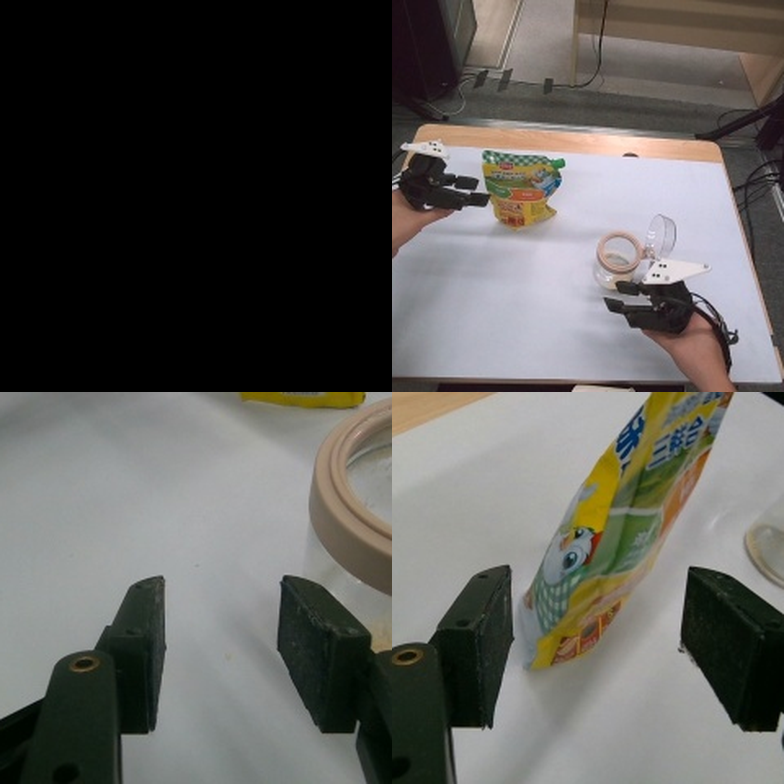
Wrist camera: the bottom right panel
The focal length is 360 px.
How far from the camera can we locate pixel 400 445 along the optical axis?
0.270 m

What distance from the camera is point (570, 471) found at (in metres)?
0.313

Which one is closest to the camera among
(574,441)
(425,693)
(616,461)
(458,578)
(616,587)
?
(425,693)

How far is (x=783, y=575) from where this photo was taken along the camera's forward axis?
12.07 inches

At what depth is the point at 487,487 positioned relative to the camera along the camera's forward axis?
0.274m

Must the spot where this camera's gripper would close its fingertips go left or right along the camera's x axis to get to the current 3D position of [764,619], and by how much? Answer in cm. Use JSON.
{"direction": "right", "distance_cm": 3.5}

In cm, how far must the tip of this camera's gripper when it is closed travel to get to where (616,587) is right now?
6.6

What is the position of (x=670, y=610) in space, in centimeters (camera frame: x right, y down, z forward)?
(6.0, 1.6, 26.5)

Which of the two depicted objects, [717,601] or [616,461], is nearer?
[717,601]

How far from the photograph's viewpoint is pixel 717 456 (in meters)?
0.394

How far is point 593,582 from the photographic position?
159 millimetres

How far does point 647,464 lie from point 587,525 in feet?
0.108

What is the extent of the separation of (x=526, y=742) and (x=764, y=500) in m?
0.335

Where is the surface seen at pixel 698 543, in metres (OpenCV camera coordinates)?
(0.094, -0.039, 0.313)

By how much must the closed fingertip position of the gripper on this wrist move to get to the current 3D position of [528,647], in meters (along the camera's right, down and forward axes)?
(-0.038, 0.034, 0.101)

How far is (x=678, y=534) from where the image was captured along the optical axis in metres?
0.311

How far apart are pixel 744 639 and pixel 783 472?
411mm

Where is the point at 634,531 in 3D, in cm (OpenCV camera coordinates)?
(1.9, -2.4, 15.3)

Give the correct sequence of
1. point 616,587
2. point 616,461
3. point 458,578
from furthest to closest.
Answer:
1. point 458,578
2. point 616,587
3. point 616,461

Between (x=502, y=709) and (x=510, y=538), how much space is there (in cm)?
12.1

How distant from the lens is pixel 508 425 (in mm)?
320

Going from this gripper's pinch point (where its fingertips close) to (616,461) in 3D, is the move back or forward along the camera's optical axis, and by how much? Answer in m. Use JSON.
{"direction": "forward", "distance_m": 0.026}

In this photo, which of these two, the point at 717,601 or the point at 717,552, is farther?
the point at 717,552

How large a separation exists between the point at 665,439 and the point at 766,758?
0.202 metres

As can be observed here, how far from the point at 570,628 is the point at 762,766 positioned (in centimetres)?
15.1

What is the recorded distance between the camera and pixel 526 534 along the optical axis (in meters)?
0.261

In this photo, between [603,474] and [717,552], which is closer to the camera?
[603,474]
